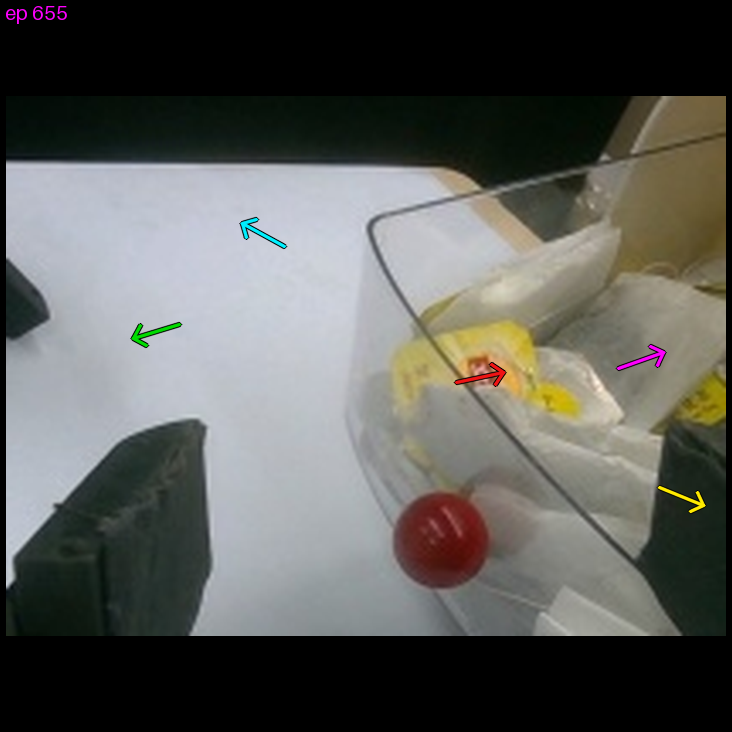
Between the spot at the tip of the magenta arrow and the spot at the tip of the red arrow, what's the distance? 44 millimeters
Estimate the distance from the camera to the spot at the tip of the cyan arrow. 437 millimeters
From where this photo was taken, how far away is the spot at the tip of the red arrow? 170 millimeters
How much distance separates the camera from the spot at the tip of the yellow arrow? 86 millimeters
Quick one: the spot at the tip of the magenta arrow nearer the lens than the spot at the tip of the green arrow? Yes
